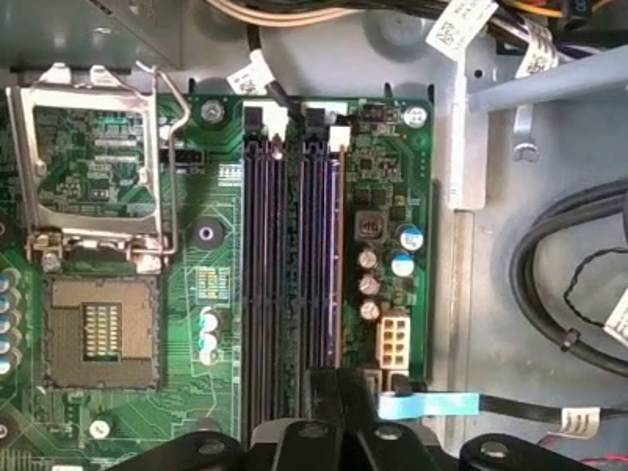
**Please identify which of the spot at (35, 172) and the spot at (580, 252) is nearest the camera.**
The spot at (35, 172)

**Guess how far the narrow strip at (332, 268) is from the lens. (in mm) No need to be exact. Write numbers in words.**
Two hundred fifteen millimetres

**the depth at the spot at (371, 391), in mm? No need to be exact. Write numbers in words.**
One hundred forty-six millimetres

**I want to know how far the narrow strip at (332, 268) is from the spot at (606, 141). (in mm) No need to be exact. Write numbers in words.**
One hundred twenty millimetres

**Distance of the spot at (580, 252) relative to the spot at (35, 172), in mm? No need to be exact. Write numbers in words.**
Two hundred five millimetres

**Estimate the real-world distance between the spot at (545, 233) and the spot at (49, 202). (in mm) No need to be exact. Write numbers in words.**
One hundred eighty-three millimetres

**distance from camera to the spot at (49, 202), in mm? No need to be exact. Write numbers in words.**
Two hundred eighteen millimetres

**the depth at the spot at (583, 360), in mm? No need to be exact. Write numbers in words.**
Two hundred thirty millimetres

